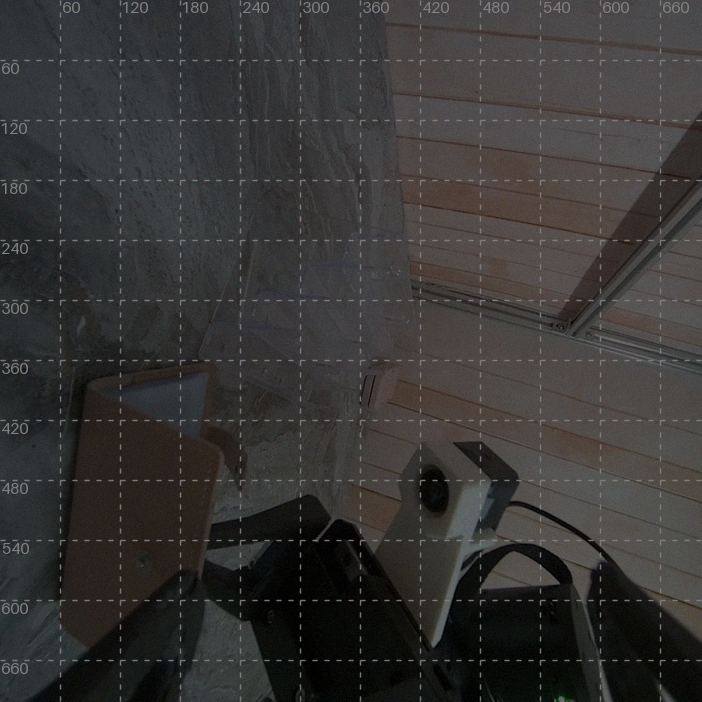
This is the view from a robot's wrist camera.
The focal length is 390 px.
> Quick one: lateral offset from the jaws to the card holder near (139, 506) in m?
Left 0.103 metres
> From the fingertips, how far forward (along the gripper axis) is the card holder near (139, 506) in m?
About 0.054 metres
